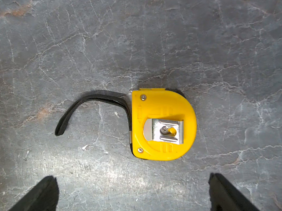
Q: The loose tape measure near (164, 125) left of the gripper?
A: no
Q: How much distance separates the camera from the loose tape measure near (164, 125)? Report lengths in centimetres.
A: about 14.8 cm
